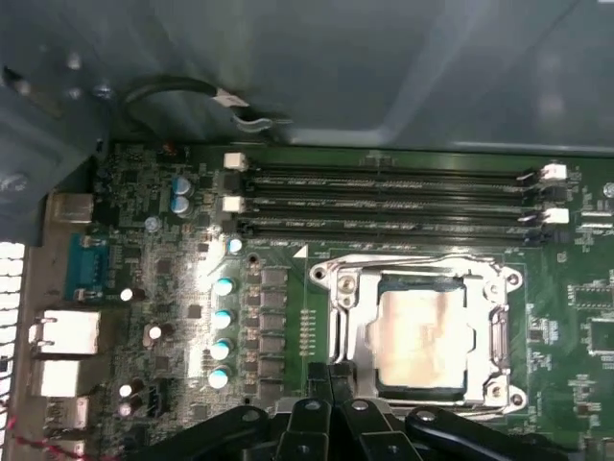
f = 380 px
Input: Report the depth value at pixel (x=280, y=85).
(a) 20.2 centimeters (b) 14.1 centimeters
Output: (b)
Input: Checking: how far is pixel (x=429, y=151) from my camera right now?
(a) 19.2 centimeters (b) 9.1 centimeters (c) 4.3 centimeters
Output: (a)
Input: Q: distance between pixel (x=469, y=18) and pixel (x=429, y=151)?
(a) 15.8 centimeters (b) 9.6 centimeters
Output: (b)
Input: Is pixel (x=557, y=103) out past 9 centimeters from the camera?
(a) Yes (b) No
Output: (a)
